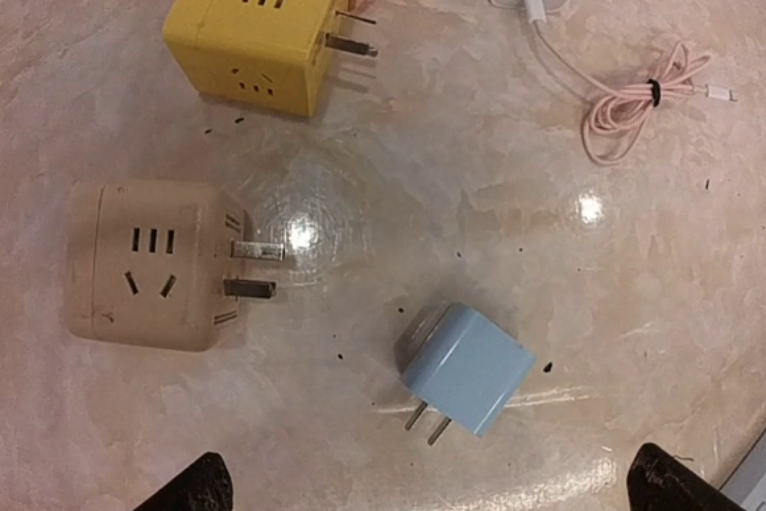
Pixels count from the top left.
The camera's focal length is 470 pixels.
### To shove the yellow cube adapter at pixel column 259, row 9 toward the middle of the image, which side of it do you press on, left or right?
left

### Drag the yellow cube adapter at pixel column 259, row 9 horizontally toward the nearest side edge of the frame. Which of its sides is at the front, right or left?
left

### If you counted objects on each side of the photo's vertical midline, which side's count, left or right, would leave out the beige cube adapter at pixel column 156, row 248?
right

